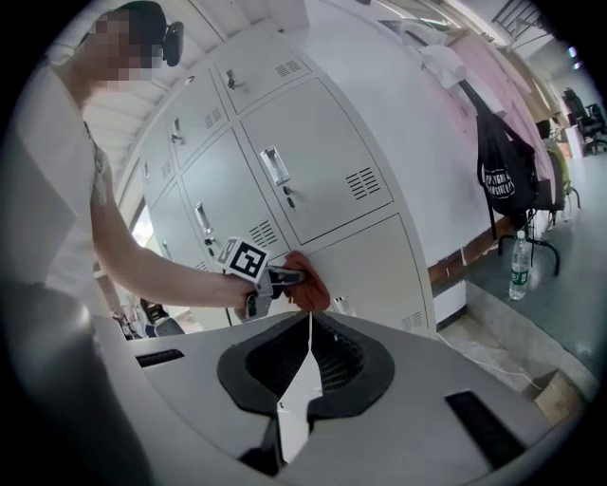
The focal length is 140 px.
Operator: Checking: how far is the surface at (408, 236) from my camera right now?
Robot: 31.5 centimetres.
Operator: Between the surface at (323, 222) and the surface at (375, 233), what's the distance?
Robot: It's about 12.7 centimetres.
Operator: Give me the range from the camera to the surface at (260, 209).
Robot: It's roughly 36.2 centimetres from the lens.
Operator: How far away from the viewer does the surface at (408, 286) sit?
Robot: Roughly 33.7 centimetres from the viewpoint.
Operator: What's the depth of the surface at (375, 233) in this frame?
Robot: I'd estimate 32.6 centimetres.
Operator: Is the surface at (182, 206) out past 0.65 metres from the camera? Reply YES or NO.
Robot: NO
